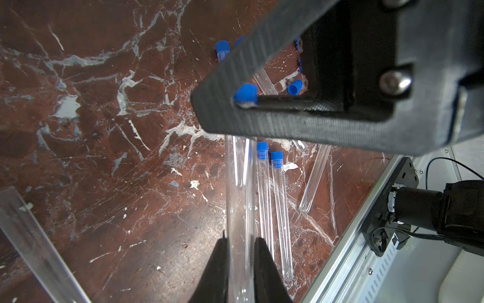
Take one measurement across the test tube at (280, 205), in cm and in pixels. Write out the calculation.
Physical span ≈ 16.7 cm
Edge pixels: (276, 151), (288, 282)
Apparent span = √((288 - 276)² + (282 - 151)²) = 132 px
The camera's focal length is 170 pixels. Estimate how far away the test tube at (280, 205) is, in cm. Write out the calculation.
Depth = focal length · physical span / apparent span = 170 · 16.7 / 132 = 21.5 cm
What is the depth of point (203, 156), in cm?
18.9
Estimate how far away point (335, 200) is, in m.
0.28
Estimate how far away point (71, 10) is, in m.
0.15
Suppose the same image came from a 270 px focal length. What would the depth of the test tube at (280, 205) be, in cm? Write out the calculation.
Depth = focal length · physical span / apparent span = 270 · 16.7 / 132 = 34.2 cm
